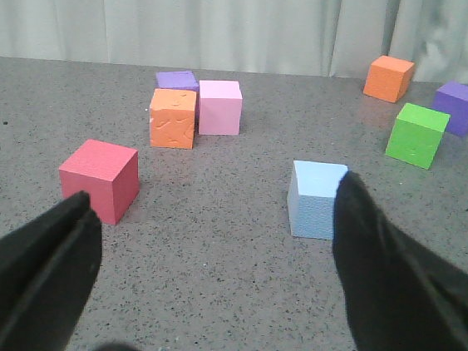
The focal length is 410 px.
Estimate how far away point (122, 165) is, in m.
0.428
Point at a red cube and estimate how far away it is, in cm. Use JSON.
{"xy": [100, 180], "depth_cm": 40.8}
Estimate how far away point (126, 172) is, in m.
0.438
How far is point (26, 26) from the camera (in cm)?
77.7
